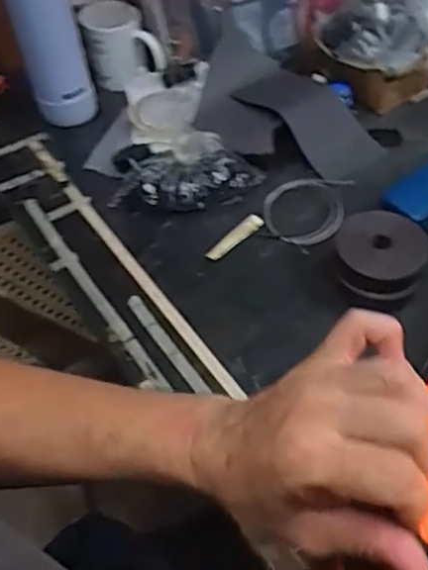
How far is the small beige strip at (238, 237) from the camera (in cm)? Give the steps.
Opposite edges: (208, 259), (260, 217)
Real size: about 7.9 cm
Size in the image = sqrt((260 - 208)^2 + (259 - 217)^2) = 67 px
Focal length: about 610 px
Distance = focal length * real size / size in the image = 610 * 7.9 / 67 = 71.9 cm
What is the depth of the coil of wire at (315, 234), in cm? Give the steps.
Opposite edges: (262, 215), (344, 215)
Real size: about 9.9 cm
Size in the image = 344 - 262 = 82 px
Distance = focal length * real size / size in the image = 610 * 9.9 / 82 = 73.6 cm
